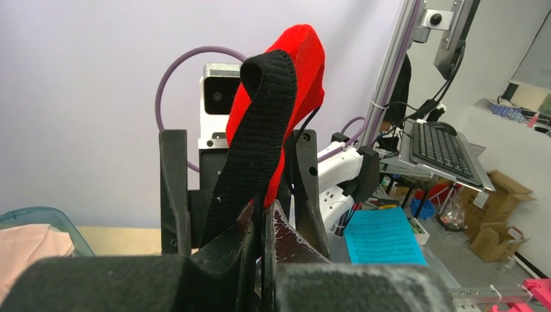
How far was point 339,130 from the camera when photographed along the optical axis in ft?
2.449

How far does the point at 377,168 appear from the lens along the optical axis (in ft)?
1.685

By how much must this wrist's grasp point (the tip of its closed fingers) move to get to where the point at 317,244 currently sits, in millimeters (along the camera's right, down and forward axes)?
(33, 32, 39)

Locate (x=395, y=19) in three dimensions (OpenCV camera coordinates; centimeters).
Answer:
(26.6, -31.9, 63.5)

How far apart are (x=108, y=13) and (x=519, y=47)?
10.280 ft

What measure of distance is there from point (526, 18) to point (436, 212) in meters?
1.778

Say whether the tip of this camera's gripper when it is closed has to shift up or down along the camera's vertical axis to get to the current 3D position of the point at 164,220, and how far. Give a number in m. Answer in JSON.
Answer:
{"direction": "down", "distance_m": 0.025}

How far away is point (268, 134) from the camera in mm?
109

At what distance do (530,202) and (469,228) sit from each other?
0.471 meters

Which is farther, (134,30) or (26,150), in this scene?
(26,150)

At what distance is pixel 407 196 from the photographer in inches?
79.36

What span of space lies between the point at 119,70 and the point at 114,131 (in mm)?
148

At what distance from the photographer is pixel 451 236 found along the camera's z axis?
2.337 metres

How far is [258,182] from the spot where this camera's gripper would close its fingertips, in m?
0.036

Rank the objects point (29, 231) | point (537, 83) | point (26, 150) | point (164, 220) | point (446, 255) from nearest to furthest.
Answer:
point (164, 220) < point (29, 231) < point (26, 150) < point (446, 255) < point (537, 83)

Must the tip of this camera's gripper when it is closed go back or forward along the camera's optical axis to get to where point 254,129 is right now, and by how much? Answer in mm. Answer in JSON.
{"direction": "back", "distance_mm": 42}

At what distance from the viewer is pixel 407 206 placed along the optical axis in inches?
81.88

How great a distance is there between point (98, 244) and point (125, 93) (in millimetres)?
377

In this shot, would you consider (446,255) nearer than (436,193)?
Yes

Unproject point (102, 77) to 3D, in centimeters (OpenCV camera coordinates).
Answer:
(-38.5, -17.8, 60.3)

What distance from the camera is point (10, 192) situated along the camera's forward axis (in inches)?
27.41

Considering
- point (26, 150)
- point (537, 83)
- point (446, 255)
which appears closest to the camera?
point (26, 150)

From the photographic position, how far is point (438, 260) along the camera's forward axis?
2.753 ft

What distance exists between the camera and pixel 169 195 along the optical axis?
0.199 metres

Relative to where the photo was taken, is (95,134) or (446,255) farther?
(446,255)

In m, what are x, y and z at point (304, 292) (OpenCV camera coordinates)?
(0.003, 0.015, 0.032)

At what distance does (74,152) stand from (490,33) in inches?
118.09
